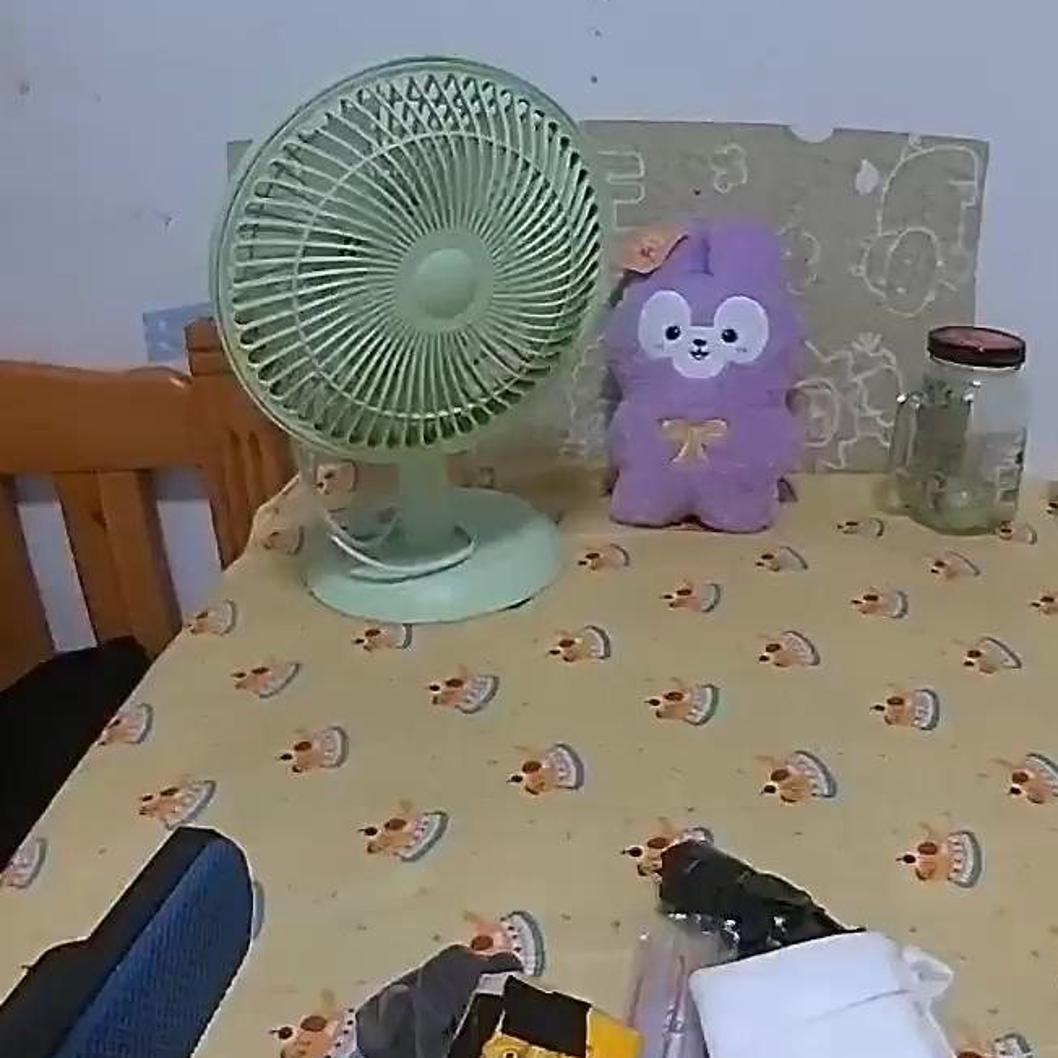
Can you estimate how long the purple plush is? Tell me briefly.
Somewhere around 222 millimeters.
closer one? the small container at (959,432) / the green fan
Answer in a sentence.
The green fan is closest.
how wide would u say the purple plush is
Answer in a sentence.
It measures about 127 millimeters.
